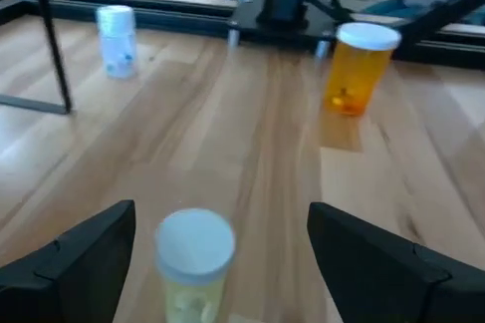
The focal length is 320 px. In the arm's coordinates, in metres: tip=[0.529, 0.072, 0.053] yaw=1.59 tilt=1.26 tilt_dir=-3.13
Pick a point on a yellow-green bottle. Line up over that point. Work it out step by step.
Yellow-green bottle: pixel (193, 271)
Spot straight below the gripper: (228, 221)
Offset right in the image: about -0.012 m
Offset up in the image: about -0.018 m
Image right, in the arm's axes = (cos(yaw), sin(yaw)) = (cos(1.59), sin(1.59)) = (-0.019, 1.000)
Image up, in the arm's axes = (-sin(yaw), cos(yaw)) = (-1.000, -0.019)
Move = offset right * image right + offset up * image up = -0.012 * (-0.019, 1.000) + (-0.018) * (-1.000, -0.019) = (0.018, -0.012) m
New position = tip + move = (0.529, 0.072) + (0.018, -0.012) = (0.547, 0.060) m
Length of the move = sqrt(0.018^2 + (-0.012)^2) = 0.022 m
Lined up before the move (within 0.02 m)? 0.022 >= 0.02, so no
